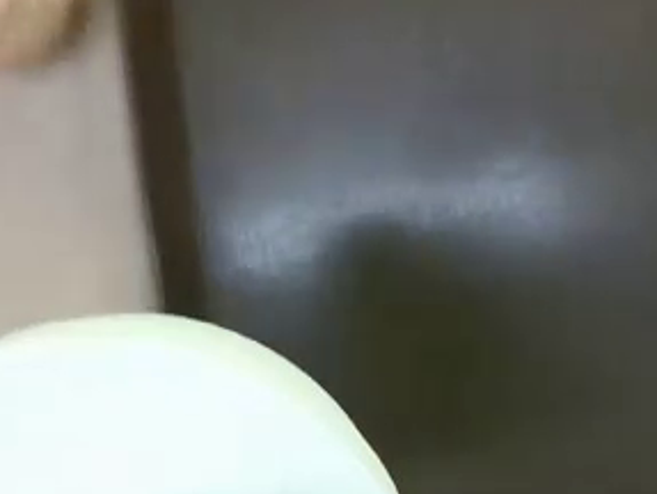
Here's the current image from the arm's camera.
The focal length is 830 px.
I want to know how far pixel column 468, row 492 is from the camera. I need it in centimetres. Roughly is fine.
That's 37 cm.
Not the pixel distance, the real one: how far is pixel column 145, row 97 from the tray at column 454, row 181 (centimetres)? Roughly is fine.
About 14 cm.
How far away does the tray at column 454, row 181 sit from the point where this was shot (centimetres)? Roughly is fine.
That's 35 cm.
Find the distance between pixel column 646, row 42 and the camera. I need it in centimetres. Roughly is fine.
It's 34 cm away.
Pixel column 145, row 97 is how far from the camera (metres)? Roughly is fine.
0.35 m from the camera.
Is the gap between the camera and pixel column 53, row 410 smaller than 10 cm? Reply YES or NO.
NO
